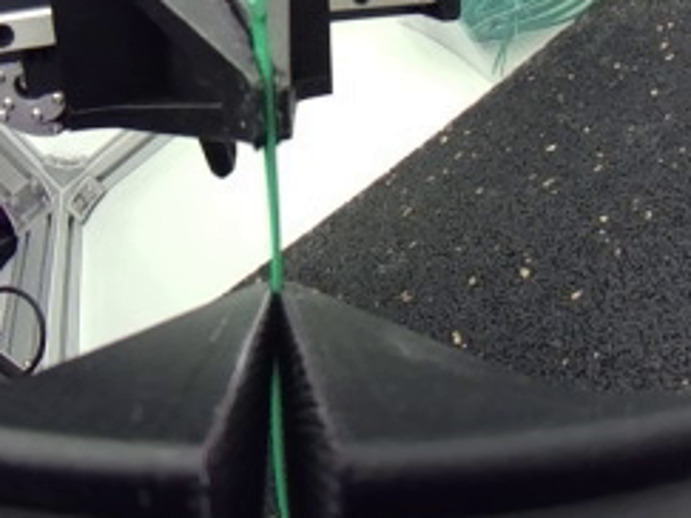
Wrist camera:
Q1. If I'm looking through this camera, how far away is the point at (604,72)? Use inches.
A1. Approximately 15.6 in.

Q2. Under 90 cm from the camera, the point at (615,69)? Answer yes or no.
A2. yes

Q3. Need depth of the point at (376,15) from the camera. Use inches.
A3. 6.9 in from the camera.

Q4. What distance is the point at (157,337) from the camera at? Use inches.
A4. Roughly 2.8 in from the viewpoint.

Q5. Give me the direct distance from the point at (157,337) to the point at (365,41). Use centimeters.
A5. About 61.7 cm apart.

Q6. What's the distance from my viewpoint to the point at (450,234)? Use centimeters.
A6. About 39.2 cm from the camera.

